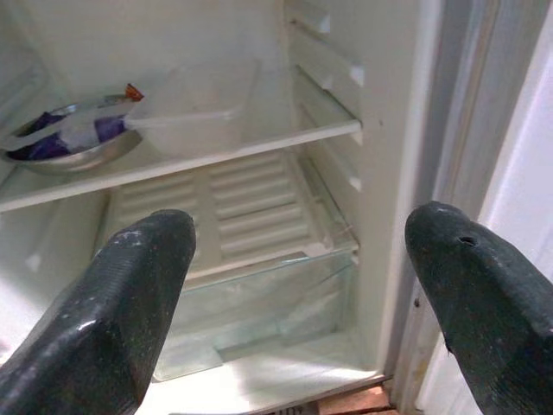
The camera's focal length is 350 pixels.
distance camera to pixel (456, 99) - 0.234 metres.
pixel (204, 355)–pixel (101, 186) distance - 0.350 metres.
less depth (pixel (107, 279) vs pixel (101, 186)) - Pixel (107, 279).
